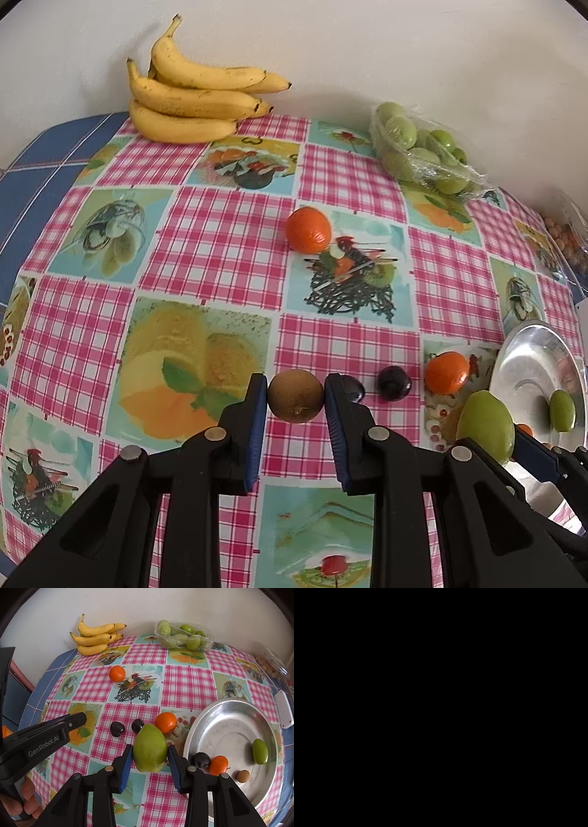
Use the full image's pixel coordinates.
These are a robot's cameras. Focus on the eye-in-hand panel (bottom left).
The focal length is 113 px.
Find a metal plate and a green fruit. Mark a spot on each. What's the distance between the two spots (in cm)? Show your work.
Metal plate: pixel (230, 716), depth ≈ 18.8 cm
Green fruit: pixel (150, 748), depth ≈ 10.5 cm
Gap across the image ≈ 16.6 cm
Depth gap = 18.8 - 10.5 = 8.3 cm
Total distance = √(gap across the image² + depth gap²) = √(16.6² + 8.3²) = 18.6 cm
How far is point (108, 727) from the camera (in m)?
0.217
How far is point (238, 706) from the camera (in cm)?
17.4
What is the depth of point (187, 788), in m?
0.063
